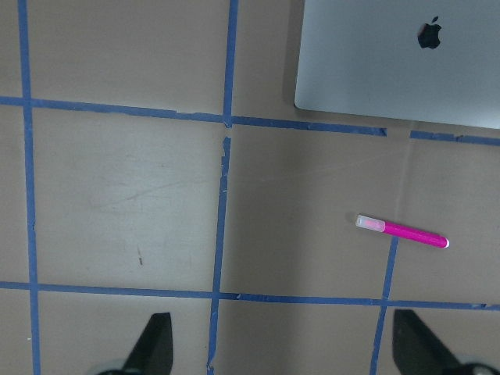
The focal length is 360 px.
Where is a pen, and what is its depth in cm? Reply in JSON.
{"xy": [401, 231], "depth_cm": 49.1}
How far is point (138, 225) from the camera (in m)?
0.475
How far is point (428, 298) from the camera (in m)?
0.526
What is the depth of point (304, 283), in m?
0.508
